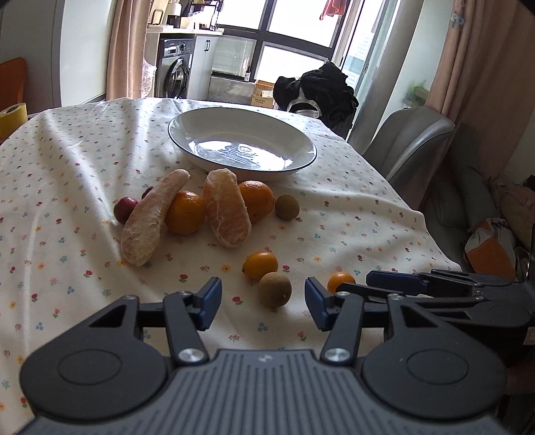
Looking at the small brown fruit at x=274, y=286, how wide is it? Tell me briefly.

The small brown fruit at x=274, y=286: about 1.0 inches.

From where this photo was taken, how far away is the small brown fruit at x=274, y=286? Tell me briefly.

I'd say 6.9 inches.

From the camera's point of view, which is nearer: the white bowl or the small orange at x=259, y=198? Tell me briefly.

The small orange sits closer.

